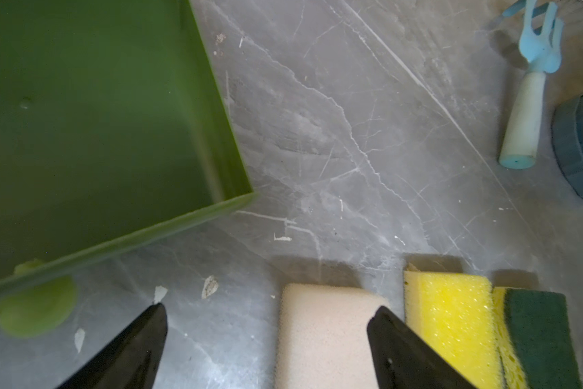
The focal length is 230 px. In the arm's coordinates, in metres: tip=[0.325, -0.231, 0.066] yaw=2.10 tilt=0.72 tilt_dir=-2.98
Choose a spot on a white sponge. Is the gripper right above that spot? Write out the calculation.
White sponge: at (324, 359)
Spot straight below the gripper: (237, 288)
Gap right in the image ≈ 0.048 m
Gap up in the image ≈ -0.036 m
Image right, in the arm's axes = (cos(yaw), sin(yaw)) = (cos(2.10), sin(2.10)) = (-0.505, 0.863)
Image up, in the arm's axes = (-sin(yaw), cos(yaw)) = (-0.863, -0.505)
Move = gap right × image right + gap up × image up = 0.048 × (-0.505, 0.863) + (-0.036) × (-0.863, -0.505) = (0.007, 0.060) m
New position = tip + move = (0.325, -0.231) + (0.007, 0.060) = (0.332, -0.171) m
Distance to move = √(0.007² + 0.060²) = 0.060 m
Lined up (within 0.02 m)? 0.060 ≥ 0.02, so no
